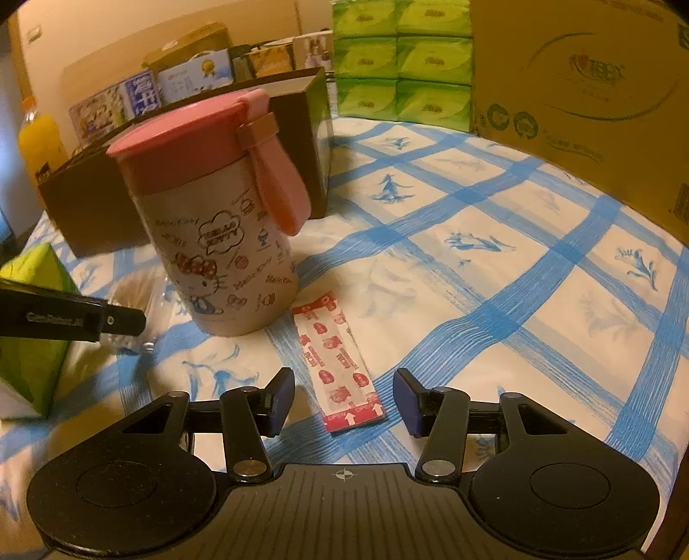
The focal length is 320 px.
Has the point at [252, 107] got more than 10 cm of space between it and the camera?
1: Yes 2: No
1
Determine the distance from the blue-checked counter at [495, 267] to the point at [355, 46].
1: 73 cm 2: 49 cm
2
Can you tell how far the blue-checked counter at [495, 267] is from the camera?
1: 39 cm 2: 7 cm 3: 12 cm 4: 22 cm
4
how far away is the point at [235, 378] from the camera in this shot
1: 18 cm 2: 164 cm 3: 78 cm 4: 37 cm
1
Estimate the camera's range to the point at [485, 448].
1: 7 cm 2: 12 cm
2
